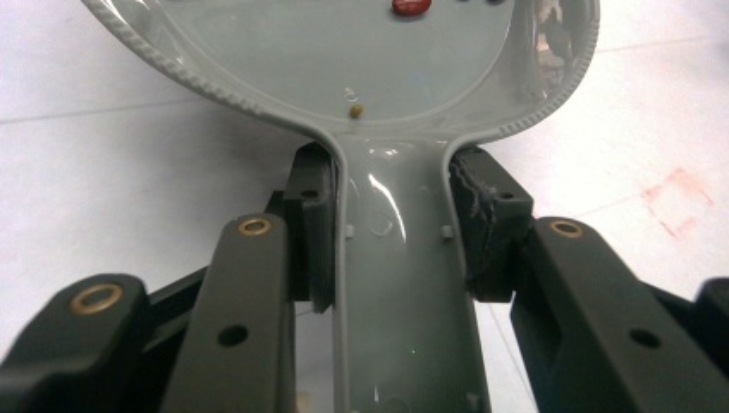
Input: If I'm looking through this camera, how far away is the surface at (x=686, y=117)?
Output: Approx. 22.6 cm
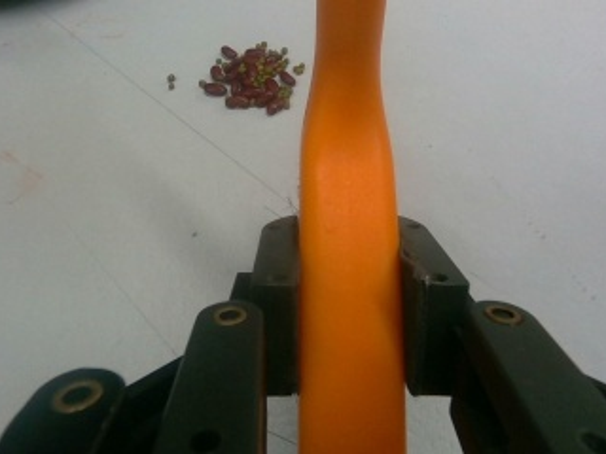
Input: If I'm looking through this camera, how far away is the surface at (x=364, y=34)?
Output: Approx. 9.5 cm
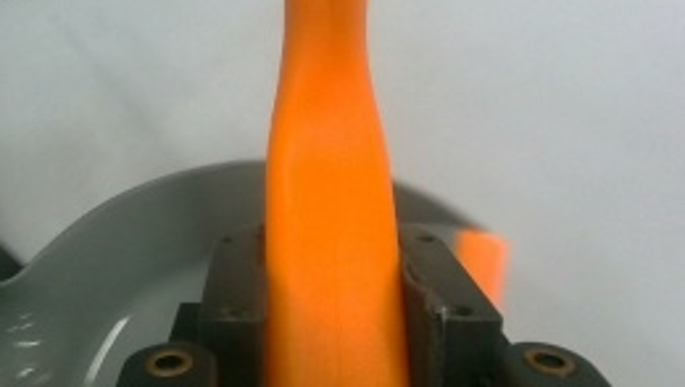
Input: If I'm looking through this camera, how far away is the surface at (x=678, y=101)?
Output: Approx. 25.0 cm
